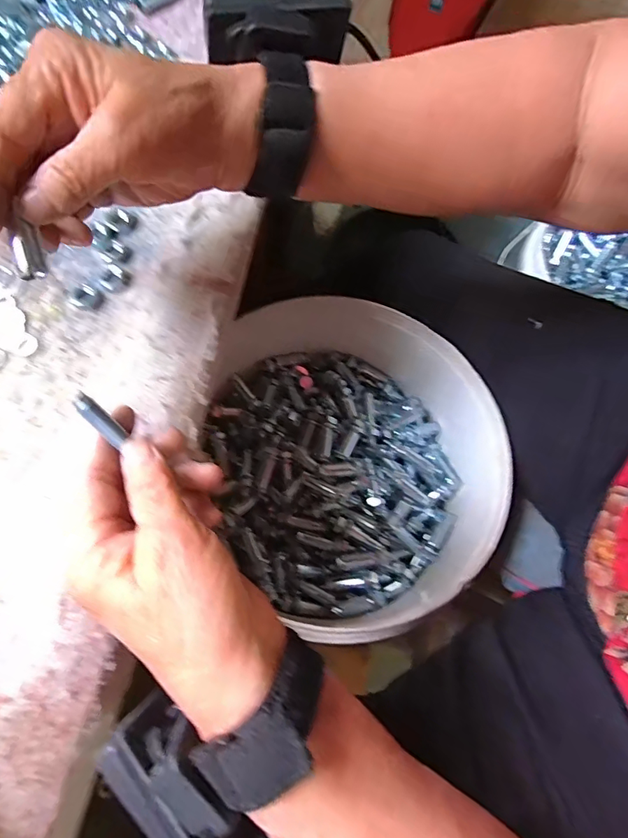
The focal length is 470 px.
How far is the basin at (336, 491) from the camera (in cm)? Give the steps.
Edge pixels: (354, 298), (354, 645)
Real size ≈ 34.5 cm
Apparent size = 645 - 298 = 347 px
Depth = focal length · real size / apparent size = 470 · 34.5 / 347 = 46.7 cm
